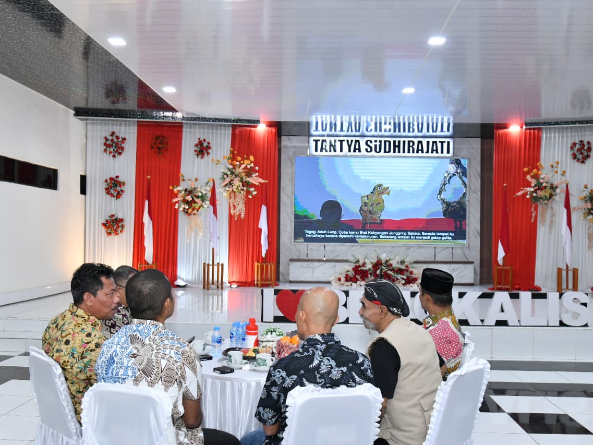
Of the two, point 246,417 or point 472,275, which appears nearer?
point 246,417

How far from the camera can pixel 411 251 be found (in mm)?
11919

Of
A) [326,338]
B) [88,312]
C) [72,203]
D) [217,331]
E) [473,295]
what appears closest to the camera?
[326,338]

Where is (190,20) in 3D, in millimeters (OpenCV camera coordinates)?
(-1141, -2171, 5853)

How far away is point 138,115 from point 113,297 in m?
8.60

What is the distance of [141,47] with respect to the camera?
6.73 meters

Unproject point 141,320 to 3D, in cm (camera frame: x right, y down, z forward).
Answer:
(-65, 41, 228)

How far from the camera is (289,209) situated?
1209 centimetres

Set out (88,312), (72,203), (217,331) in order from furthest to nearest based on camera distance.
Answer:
(72,203), (217,331), (88,312)

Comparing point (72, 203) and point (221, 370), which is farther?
point (72, 203)

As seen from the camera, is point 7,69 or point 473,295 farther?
point 7,69

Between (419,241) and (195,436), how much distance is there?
1014 cm

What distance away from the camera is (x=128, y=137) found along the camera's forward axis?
448 inches

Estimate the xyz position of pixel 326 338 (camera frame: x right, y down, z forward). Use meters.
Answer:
(0.12, 0.46, 2.15)

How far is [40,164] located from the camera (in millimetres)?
9480

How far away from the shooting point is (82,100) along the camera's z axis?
9.95 metres

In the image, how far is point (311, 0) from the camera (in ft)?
17.4

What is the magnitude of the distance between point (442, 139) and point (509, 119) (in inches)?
72.4

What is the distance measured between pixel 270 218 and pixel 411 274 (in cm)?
445

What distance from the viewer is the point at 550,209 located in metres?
11.1

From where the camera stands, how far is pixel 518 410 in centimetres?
459

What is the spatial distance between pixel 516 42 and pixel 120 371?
5971mm

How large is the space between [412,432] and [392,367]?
0.35 meters
